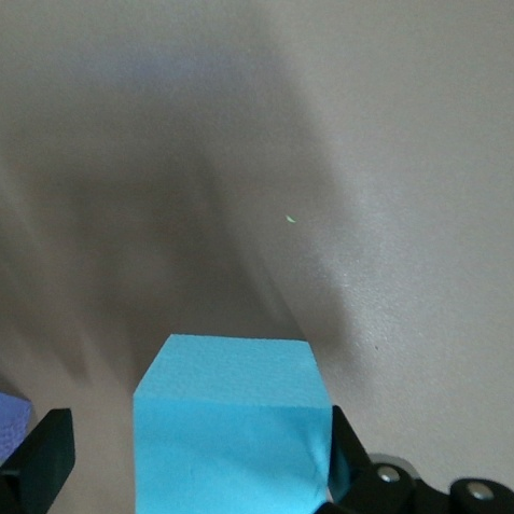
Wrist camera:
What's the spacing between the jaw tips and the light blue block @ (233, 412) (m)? 0.050
